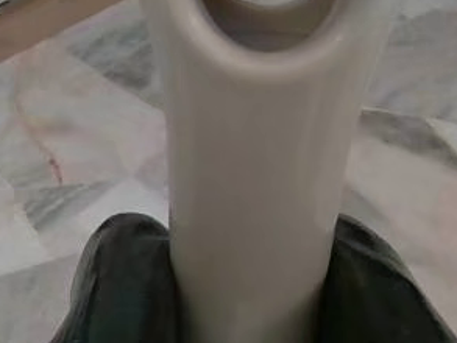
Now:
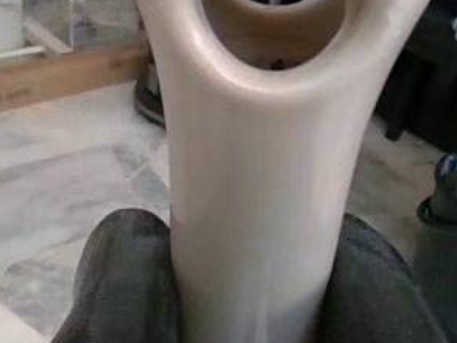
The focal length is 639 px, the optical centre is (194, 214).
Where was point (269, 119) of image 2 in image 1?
moved
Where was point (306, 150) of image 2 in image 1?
moved
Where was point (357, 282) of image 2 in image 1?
on the gripper
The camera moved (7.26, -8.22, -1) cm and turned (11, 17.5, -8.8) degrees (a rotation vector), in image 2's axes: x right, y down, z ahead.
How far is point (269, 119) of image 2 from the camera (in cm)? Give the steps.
Match in image 1: it moved, so can't triangulate
Estimated depth ≈ 6.2 cm
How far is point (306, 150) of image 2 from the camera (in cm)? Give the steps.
Match in image 1: it moved, so can't triangulate
Estimated depth ≈ 6.5 cm
